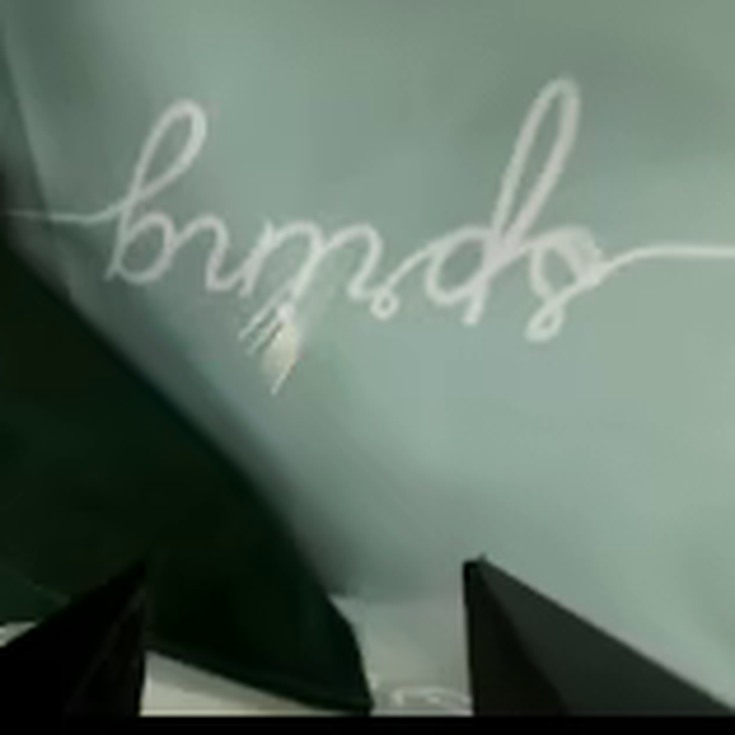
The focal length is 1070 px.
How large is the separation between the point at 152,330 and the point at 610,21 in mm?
119

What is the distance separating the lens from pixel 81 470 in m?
0.245

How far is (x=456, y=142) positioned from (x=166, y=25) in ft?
0.200

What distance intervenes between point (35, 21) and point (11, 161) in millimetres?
33

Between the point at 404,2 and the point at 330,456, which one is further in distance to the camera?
the point at 330,456

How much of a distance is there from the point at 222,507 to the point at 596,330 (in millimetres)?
101

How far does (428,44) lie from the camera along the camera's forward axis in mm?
176

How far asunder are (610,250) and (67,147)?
110mm

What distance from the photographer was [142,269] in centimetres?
22.8

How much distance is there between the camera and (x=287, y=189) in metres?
0.205

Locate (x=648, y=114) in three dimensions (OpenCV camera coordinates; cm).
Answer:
(4.3, -3.9, 16.8)

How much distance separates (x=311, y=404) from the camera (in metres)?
0.233

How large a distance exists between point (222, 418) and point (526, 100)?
106mm

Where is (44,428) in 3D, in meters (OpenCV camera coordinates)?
(-0.074, 0.014, 0.240)

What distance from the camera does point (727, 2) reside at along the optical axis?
0.516ft

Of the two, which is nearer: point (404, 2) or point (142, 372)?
point (404, 2)

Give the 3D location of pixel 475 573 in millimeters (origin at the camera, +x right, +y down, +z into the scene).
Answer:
(19, 37, 192)

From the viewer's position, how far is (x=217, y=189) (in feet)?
0.691

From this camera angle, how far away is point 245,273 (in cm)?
22.0

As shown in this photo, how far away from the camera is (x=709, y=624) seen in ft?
0.747
